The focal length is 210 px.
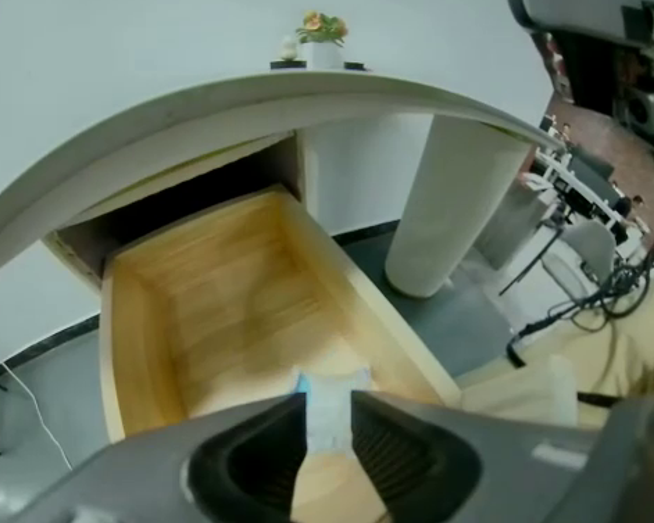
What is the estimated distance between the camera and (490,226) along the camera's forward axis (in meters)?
1.573

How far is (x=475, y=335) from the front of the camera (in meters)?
1.022

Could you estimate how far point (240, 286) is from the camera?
0.824 ft

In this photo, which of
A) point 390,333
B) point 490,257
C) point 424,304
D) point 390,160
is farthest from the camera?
point 490,257

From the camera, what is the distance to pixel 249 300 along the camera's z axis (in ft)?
0.792

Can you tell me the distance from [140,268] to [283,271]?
17.8cm

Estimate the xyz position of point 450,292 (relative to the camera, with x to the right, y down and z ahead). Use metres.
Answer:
(0.756, 0.171, 1.169)

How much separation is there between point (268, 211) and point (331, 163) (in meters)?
0.552

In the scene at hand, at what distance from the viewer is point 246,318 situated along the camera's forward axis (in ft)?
0.751

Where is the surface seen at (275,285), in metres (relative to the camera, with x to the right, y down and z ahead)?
(-0.064, 0.029, 0.254)

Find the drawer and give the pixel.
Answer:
(133,355)

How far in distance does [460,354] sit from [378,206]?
89.1 centimetres

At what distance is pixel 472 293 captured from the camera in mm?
1187

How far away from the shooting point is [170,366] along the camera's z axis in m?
0.184

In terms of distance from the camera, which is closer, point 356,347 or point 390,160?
point 356,347

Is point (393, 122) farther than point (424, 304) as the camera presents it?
No

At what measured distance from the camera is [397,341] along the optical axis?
5.26 inches

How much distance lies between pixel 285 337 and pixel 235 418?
165mm
